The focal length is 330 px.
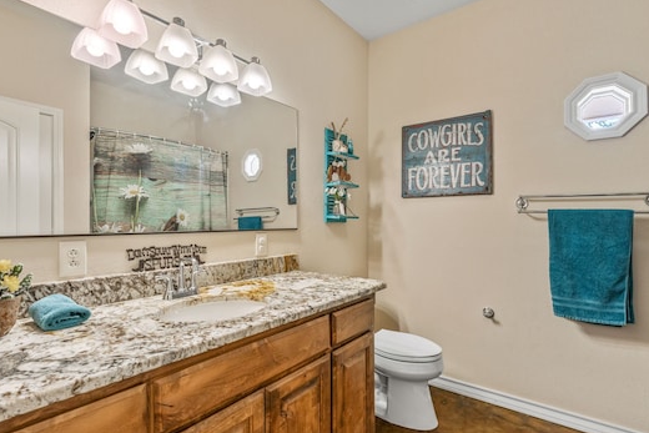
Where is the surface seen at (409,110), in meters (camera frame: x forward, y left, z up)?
(2.41, -0.61, 0.76)

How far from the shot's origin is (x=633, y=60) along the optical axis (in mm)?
1708

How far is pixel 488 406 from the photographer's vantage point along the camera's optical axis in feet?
6.66

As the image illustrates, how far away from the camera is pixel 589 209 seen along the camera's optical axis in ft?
5.86

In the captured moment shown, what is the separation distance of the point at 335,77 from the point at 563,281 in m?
1.84

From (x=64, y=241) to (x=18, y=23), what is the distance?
2.21ft

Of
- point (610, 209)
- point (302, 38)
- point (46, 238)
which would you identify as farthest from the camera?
point (302, 38)

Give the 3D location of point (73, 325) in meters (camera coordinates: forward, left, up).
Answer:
(0.88, 0.67, -0.29)

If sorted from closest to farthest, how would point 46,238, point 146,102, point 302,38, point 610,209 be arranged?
point 46,238 < point 146,102 < point 610,209 < point 302,38

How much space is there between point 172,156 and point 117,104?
0.86ft

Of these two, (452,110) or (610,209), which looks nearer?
(610,209)

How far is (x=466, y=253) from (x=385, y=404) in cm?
106

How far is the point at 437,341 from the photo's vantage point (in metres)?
2.26

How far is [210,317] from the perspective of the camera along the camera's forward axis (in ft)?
4.11

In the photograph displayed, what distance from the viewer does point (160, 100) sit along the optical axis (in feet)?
4.51

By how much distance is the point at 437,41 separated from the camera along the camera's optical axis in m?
2.31

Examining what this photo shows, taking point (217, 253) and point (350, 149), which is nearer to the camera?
point (217, 253)

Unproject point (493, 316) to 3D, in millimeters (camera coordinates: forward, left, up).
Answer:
(2060, -1053, -624)

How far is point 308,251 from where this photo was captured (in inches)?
79.7

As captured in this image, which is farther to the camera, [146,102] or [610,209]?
[610,209]

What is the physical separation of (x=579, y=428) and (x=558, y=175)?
1394mm

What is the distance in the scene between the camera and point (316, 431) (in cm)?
116

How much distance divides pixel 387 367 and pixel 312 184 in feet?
3.77
